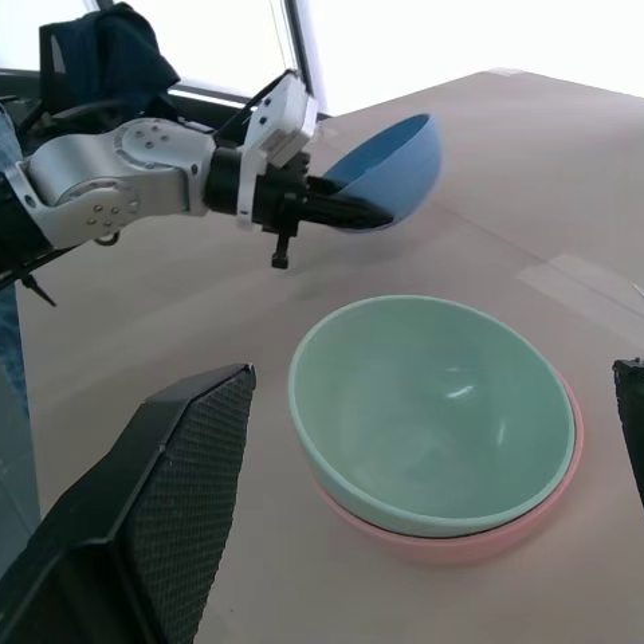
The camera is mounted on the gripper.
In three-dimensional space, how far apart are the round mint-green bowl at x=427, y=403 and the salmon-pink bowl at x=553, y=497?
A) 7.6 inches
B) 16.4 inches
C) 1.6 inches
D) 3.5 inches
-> D
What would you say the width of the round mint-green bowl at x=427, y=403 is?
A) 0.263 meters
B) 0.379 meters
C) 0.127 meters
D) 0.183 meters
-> C
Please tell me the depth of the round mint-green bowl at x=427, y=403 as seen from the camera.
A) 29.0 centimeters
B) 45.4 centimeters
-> A
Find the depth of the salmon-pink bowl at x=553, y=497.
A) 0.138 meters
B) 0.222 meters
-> B
